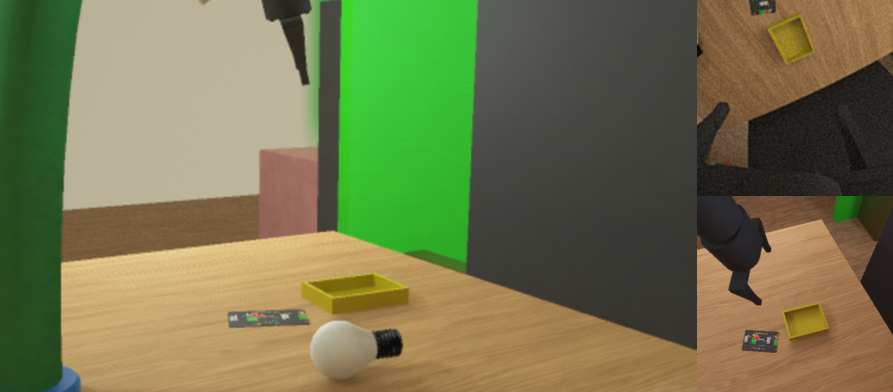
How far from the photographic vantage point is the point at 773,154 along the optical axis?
78.7cm

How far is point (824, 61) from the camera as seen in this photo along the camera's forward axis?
1.364 ft

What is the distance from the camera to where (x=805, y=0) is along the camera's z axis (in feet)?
0.949

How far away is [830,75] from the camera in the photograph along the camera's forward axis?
0.454 metres

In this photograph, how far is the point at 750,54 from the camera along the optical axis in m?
0.362

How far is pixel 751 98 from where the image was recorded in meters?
0.467

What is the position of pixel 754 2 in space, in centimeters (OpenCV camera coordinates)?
(-8.3, -18.9, 27.4)

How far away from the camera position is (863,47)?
403 millimetres

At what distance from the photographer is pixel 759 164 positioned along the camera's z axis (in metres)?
0.783

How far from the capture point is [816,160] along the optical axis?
0.676 m
